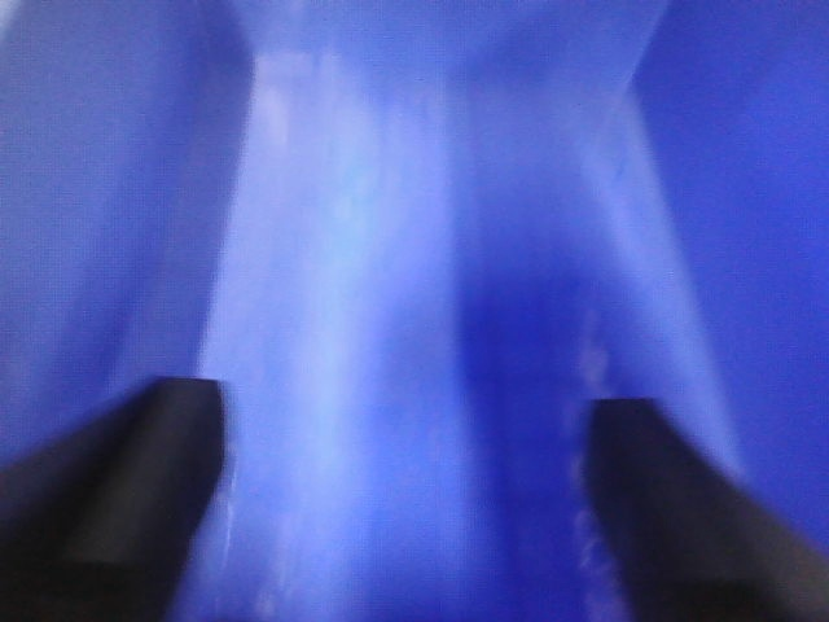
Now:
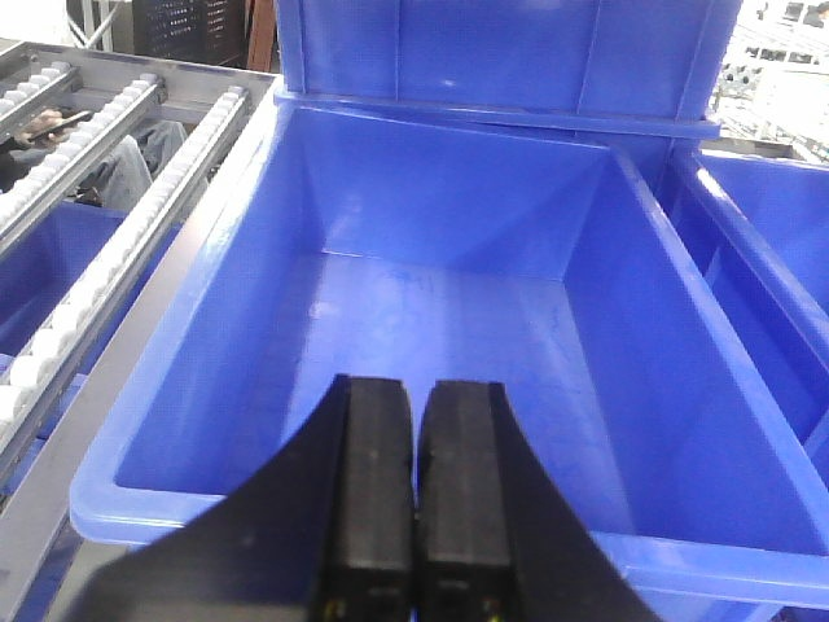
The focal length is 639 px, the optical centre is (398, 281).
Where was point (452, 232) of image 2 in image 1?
[459, 15]
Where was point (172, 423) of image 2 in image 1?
out of view
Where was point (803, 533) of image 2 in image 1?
out of view
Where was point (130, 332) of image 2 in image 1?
out of view
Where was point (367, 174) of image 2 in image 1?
out of view
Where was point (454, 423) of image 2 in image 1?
on the gripper
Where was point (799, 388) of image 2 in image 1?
out of view
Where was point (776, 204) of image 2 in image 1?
out of view
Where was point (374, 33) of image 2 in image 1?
out of view
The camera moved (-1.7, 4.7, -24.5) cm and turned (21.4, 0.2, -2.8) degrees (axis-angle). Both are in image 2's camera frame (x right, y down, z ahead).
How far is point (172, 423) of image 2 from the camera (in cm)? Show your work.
In image 1: out of view, so can't triangulate
Depth: about 34.8 cm
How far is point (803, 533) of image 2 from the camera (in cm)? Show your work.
In image 1: out of view, so can't triangulate
Depth: about 30.4 cm
